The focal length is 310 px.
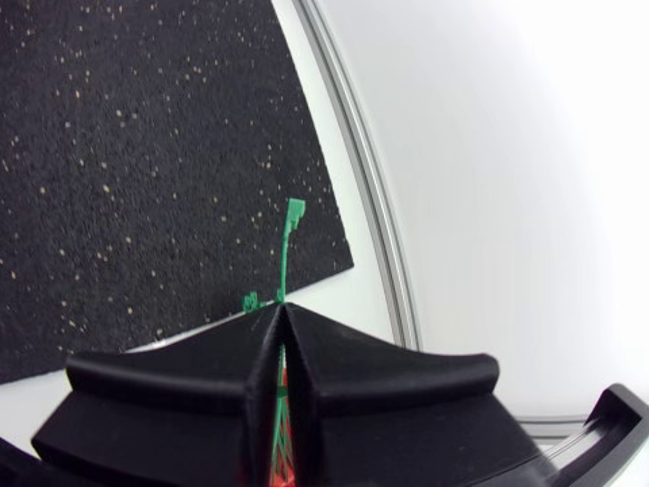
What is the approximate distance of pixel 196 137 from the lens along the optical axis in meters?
0.333

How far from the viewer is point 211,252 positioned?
0.330 metres

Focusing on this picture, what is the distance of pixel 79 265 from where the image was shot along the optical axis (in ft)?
0.740

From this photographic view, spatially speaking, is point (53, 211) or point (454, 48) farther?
point (454, 48)

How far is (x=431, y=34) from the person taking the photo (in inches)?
16.44

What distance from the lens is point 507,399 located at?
1.477 feet

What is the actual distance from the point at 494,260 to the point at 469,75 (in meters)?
0.300

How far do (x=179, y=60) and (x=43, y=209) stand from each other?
0.258 meters

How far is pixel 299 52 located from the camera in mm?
504

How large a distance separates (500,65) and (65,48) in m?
0.606

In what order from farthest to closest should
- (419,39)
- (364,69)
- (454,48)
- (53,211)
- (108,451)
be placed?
1. (364,69)
2. (419,39)
3. (454,48)
4. (53,211)
5. (108,451)

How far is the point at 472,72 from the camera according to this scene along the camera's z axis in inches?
15.63

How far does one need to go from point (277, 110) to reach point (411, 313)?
424mm

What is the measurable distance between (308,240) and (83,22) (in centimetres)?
44.7

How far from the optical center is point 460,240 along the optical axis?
490mm

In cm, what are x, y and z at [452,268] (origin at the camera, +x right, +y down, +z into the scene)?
(22.5, 4.5, 50.8)

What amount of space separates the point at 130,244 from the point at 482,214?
49.2 cm

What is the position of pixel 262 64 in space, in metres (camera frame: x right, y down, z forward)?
(-0.091, -0.285, 0.422)

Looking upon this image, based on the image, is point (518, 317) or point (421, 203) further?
point (421, 203)

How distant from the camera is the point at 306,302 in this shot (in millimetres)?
426

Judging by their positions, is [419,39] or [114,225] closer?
[114,225]

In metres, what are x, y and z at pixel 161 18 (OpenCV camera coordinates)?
(-0.222, -0.322, 0.304)

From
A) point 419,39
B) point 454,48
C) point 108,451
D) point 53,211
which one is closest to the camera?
point 108,451
